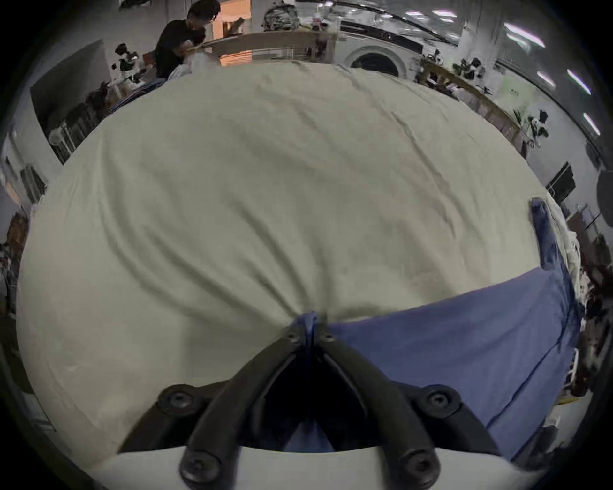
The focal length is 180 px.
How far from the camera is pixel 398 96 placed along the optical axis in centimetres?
27.0
